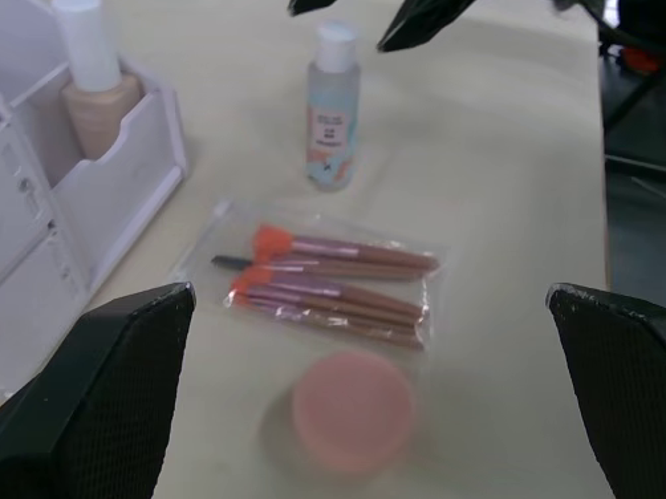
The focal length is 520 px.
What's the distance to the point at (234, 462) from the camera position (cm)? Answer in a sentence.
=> The point at (234, 462) sits about 22.3 centimeters away.
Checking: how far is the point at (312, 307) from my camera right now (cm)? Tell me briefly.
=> Around 28.3 centimeters.
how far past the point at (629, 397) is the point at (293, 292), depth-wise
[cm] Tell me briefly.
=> 21.3 centimeters more distance.
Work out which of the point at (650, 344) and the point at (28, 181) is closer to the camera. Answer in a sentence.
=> Pretty sure it's the point at (650, 344).
